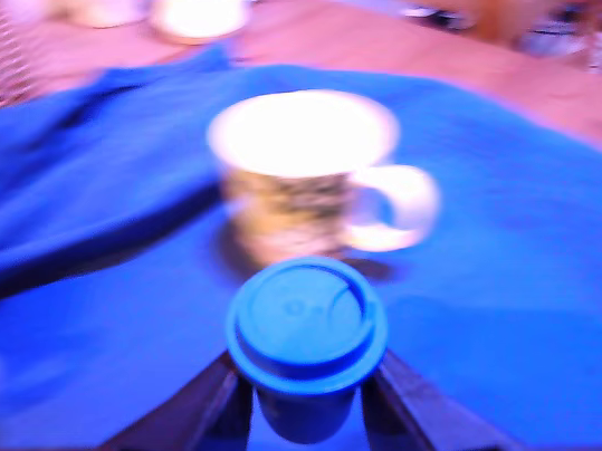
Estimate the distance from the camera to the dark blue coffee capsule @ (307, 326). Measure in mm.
105
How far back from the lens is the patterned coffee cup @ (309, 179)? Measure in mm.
237
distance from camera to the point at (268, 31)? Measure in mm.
570
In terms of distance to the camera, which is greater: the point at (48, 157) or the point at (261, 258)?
point at (48, 157)
